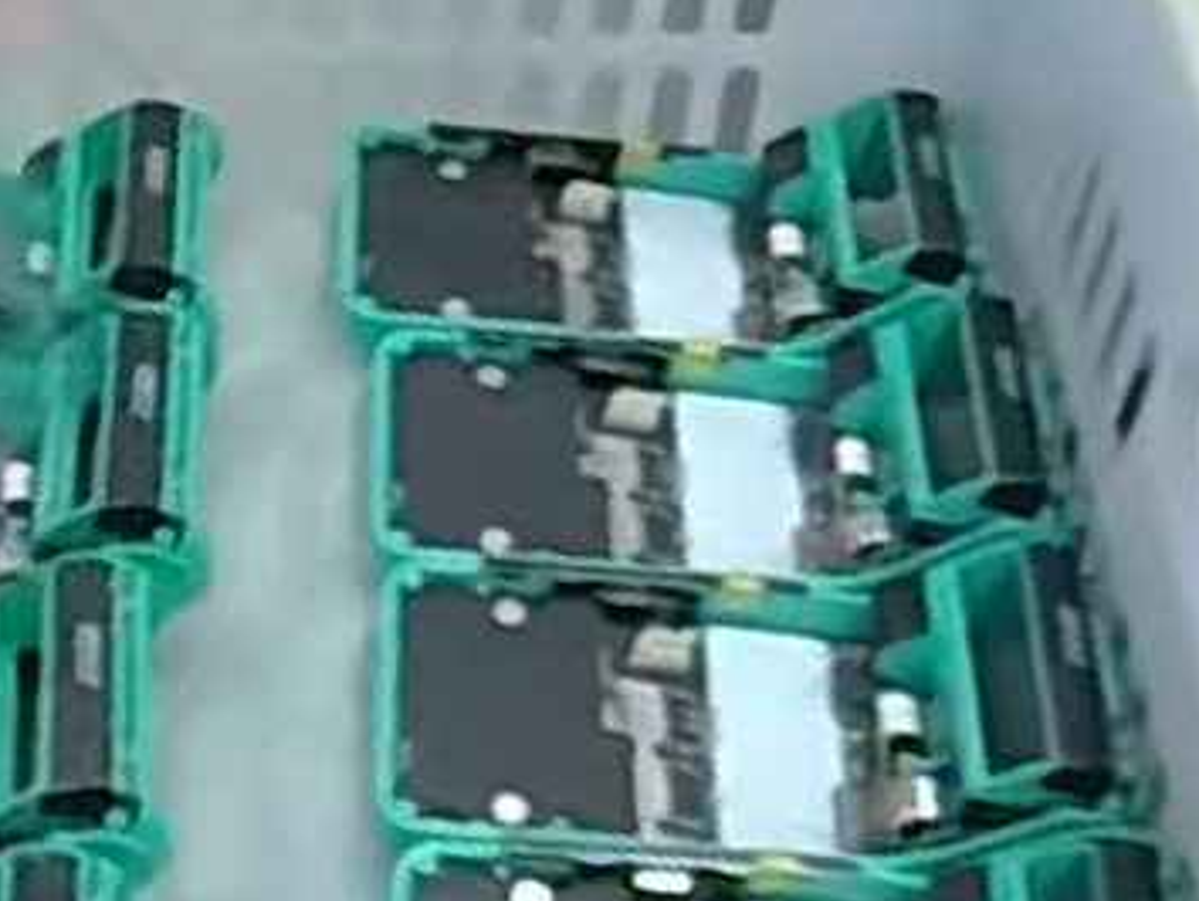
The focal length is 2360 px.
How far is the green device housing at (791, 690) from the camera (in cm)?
54.4
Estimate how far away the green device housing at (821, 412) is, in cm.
59.2
